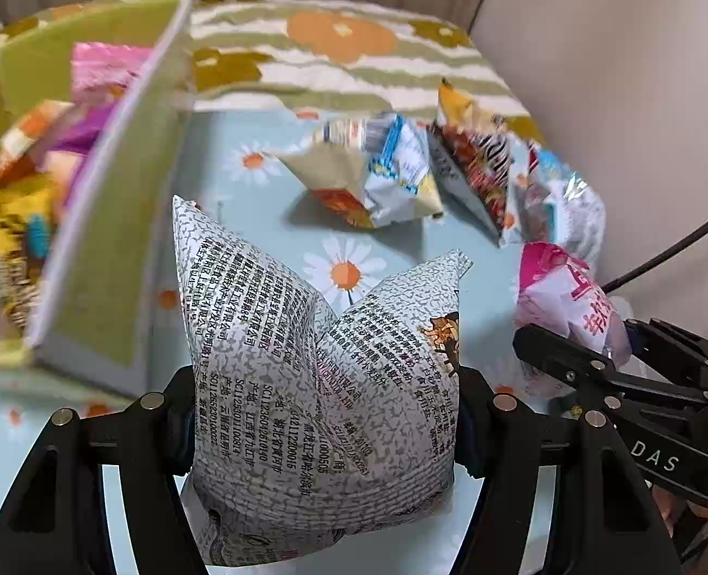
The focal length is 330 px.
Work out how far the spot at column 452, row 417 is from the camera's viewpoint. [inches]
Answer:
3.3 inches.
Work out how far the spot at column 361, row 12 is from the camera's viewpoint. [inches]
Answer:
32.9 inches.
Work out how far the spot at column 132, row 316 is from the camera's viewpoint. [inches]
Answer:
6.6 inches.
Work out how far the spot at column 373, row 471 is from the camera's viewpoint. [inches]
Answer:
2.9 inches.
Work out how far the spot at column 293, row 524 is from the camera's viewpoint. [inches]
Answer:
2.7 inches.
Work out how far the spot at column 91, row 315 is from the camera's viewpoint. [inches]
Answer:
4.7 inches.
